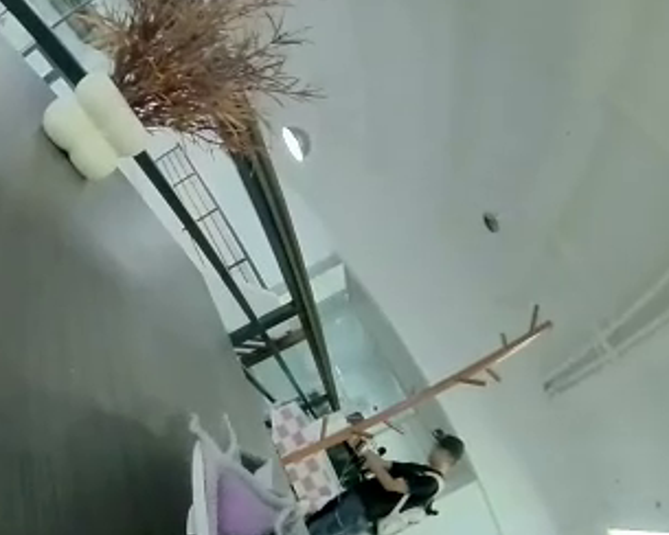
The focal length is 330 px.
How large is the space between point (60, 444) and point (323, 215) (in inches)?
216.20

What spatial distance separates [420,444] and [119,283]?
5.024 m

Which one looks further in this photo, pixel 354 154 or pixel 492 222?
pixel 354 154

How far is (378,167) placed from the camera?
572.0cm

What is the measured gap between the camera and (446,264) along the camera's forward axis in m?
4.787

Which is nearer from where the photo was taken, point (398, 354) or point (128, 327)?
point (128, 327)

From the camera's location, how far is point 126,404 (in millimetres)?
152

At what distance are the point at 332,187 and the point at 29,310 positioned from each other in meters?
5.764

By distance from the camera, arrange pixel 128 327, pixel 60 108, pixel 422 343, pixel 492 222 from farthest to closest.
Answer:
pixel 422 343, pixel 492 222, pixel 60 108, pixel 128 327

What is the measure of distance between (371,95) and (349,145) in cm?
129.1

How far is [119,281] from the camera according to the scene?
24.7 cm

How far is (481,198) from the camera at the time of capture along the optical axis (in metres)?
4.150

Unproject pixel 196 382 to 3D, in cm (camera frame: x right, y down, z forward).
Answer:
(-13.8, 11.5, 30.5)

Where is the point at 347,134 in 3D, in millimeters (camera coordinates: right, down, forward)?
(285, -2199, 5886)

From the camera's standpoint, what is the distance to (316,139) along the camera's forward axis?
635.4cm

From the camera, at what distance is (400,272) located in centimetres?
483.4

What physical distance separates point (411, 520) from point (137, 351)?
7.856 ft

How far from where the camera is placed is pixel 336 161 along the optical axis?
5.982 meters

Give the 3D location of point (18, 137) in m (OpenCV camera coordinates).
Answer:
(-0.232, -0.129, 0.195)

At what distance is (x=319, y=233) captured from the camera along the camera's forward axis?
5410 mm

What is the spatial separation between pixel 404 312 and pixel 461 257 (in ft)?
3.614

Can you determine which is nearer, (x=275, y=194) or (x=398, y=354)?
(x=275, y=194)

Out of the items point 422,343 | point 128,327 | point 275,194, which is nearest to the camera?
point 128,327
